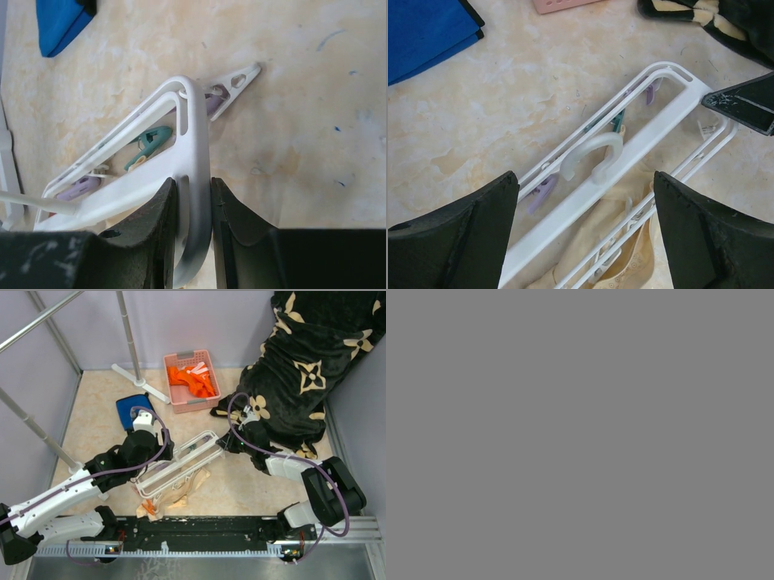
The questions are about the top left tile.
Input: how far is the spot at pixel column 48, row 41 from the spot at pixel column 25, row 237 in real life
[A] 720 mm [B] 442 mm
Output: [B] 442 mm
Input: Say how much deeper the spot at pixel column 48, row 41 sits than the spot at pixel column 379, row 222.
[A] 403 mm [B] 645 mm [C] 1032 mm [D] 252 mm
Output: [D] 252 mm
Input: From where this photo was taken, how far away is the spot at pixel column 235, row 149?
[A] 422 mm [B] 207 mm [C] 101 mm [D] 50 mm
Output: [B] 207 mm
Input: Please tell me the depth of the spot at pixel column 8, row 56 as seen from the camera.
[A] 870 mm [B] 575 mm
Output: [B] 575 mm
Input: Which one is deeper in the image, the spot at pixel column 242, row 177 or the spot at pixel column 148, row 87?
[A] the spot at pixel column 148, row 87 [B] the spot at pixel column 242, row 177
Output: [A] the spot at pixel column 148, row 87
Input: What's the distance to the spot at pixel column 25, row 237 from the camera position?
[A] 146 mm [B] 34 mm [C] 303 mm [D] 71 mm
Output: [B] 34 mm
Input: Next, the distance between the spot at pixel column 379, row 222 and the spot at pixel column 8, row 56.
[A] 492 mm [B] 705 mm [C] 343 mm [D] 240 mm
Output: [B] 705 mm
